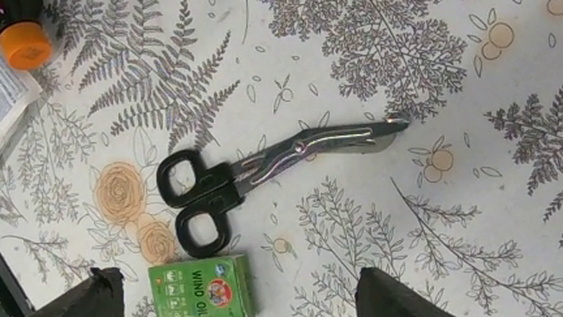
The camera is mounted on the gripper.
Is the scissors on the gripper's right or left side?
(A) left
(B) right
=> (A) left
